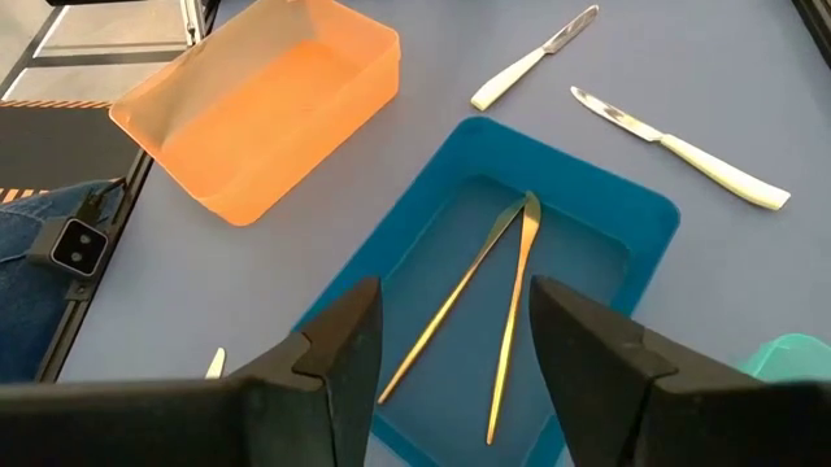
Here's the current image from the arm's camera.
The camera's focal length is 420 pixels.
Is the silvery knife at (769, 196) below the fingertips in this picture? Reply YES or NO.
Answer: NO
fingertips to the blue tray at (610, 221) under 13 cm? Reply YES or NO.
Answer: NO
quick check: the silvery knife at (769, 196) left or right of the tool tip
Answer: right
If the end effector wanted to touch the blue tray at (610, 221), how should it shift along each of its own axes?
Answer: right by 16.0 cm, down by 6.3 cm, forward by 24.3 cm
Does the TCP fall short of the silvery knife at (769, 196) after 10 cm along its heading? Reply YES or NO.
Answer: YES
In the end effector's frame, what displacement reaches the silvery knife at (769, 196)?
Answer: right by 29.9 cm, down by 4.4 cm, forward by 25.2 cm
